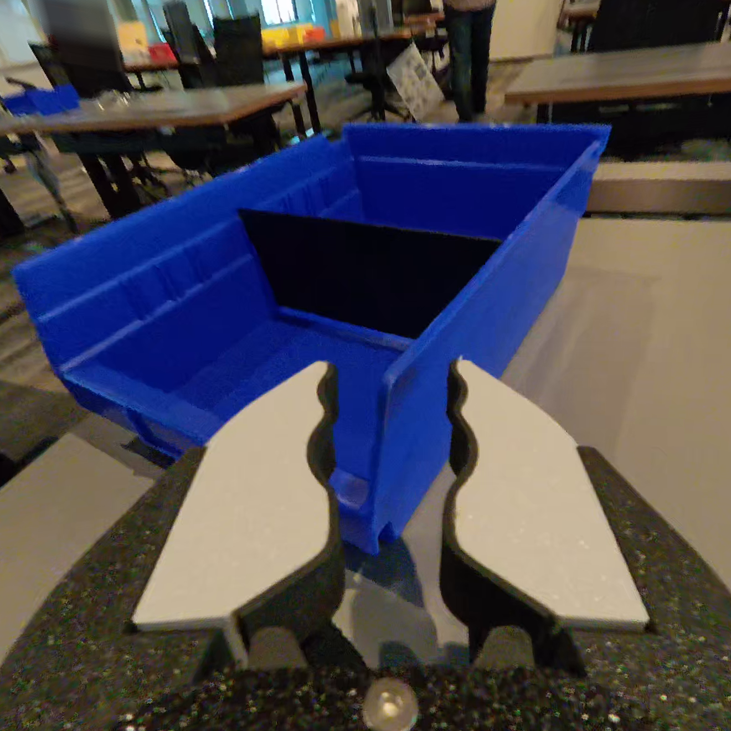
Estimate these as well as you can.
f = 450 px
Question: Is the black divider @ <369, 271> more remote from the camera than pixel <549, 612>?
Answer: yes

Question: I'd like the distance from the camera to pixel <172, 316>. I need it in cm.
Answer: 29.3 centimeters

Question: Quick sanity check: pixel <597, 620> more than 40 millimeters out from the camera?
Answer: yes

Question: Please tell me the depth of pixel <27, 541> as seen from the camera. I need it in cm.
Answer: 22.4 centimeters

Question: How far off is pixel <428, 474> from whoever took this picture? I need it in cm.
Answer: 19.5 centimeters

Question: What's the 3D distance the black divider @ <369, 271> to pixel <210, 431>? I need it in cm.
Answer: 15.0 centimeters

